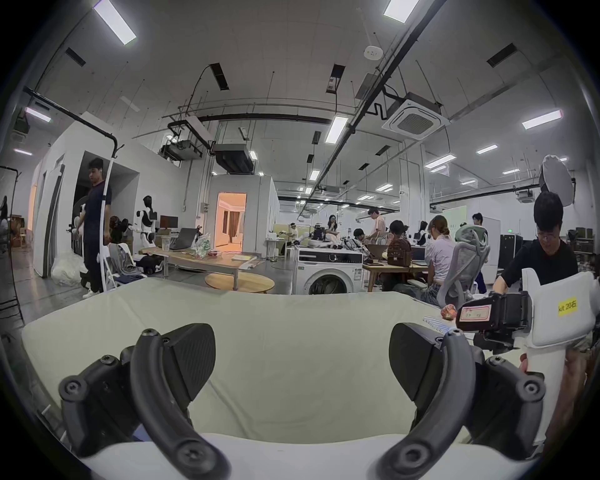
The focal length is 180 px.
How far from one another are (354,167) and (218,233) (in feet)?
24.357

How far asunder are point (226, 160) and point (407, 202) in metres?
6.611

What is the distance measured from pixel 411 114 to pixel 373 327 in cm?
345.1

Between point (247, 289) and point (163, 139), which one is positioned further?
point (163, 139)

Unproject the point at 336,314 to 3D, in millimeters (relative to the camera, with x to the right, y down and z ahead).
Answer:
(184, 383, 856)

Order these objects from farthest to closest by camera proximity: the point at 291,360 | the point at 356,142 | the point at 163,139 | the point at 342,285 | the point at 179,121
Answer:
the point at 356,142 → the point at 163,139 → the point at 179,121 → the point at 342,285 → the point at 291,360

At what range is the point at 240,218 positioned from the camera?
21.095 feet

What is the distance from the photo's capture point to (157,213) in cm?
405.9

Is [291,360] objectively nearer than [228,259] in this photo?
Yes

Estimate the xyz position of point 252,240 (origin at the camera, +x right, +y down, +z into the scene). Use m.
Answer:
(-1.735, -0.005, 6.246)

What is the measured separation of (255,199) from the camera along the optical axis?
20.248 feet

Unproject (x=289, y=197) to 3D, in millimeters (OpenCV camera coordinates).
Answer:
(-517, -1999, 8114)

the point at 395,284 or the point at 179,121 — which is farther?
the point at 179,121

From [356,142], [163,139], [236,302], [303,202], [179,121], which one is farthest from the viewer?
[303,202]

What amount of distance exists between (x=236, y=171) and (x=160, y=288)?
5865mm

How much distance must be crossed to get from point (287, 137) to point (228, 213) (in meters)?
3.934

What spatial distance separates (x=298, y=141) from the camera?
6871mm

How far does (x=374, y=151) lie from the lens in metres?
7.056

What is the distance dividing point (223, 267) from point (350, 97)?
5.676 meters

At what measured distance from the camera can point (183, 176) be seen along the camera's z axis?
5.072 metres

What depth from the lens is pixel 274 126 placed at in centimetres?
586.2

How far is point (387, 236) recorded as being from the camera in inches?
95.87

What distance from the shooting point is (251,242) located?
6.250 meters
